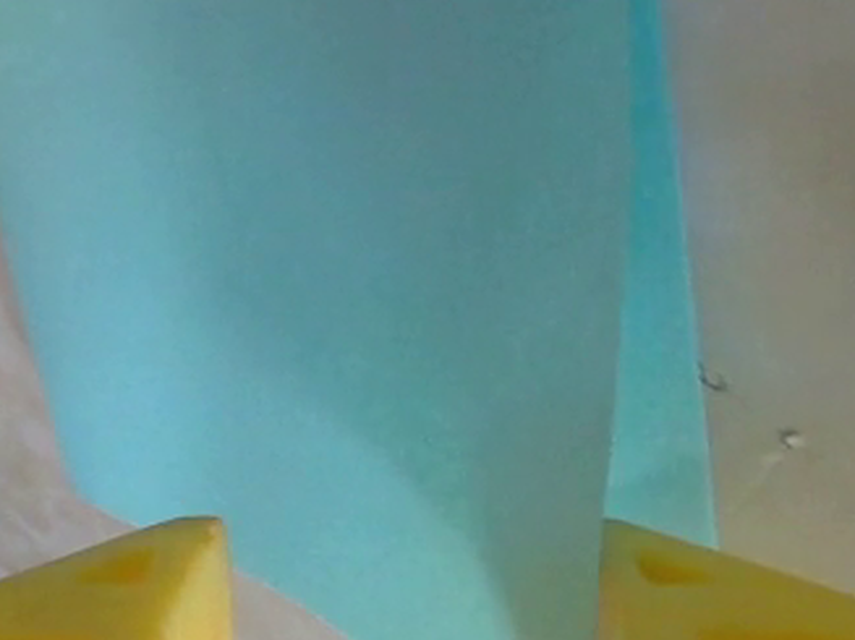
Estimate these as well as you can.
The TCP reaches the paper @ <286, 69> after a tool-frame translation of 11 millimetres to the left, 37 millimetres up and 29 millimetres forward.
